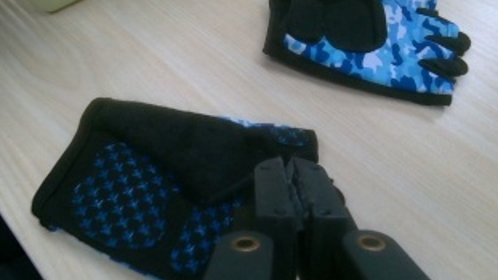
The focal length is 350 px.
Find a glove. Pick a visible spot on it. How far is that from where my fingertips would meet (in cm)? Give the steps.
Where the fingertips would meet: pixel (281, 189), depth ≈ 11.2 cm
Glove: pixel (364, 36), depth ≈ 20.5 cm
Forward = object depth - fingertip depth = 20.5 - 11.2 = 9.3 cm
Right of the fingertips ≈ 5.7 cm
Down from the fingertips ≈ -8.4 cm
Straight-line distance = √(forward² + right² + down²) = √(9.3² + 5.7² + (-8.4)²) = 13.8 cm
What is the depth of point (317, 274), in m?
0.076
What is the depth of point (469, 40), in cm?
21.7
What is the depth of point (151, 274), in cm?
13.6
